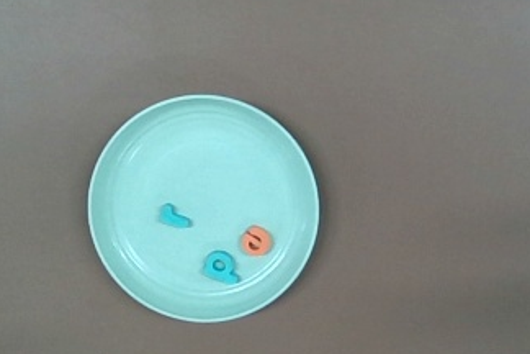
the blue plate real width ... 19.8 cm
